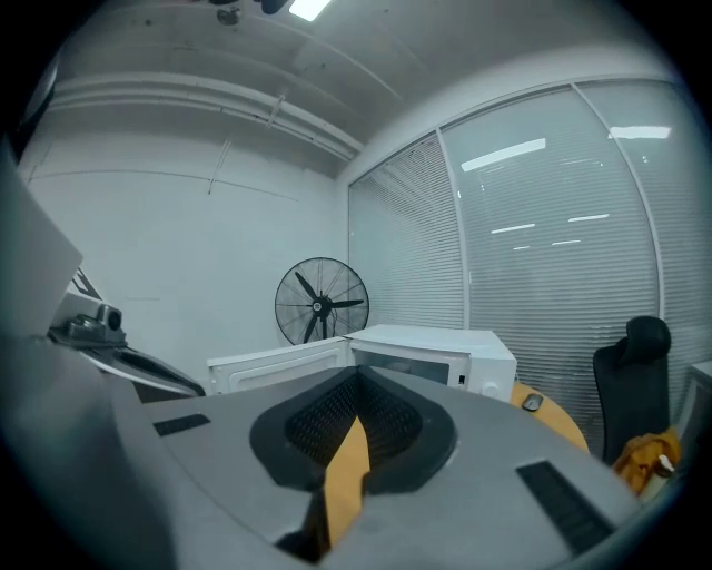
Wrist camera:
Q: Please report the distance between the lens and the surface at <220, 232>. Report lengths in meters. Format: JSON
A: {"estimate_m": 1.145}
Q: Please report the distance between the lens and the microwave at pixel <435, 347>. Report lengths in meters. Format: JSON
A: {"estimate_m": 0.368}
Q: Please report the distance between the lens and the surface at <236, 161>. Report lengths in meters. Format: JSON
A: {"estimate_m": 1.203}
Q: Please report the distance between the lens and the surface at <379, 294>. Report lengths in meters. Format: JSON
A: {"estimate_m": 1.344}
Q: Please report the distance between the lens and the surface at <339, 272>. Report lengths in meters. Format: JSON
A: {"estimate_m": 1.297}
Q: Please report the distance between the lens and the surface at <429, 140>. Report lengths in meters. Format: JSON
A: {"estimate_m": 1.031}
